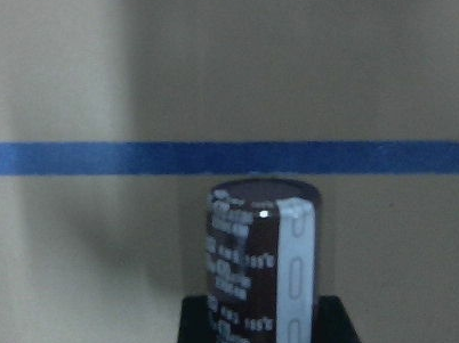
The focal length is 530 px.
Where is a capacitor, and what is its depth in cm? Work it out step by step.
Pixel: (263, 218)
Opposite edges: (207, 287), (315, 290)
Size in the image = √((315 - 207)² + (290 - 287)²) = 108 px
Real size ≈ 2.8 cm
Distance = focal length × real size / size in the image = 530 × 2.8 / 108 = 13.7 cm
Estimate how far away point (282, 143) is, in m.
0.15
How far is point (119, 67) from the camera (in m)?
0.15
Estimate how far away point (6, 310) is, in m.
0.17
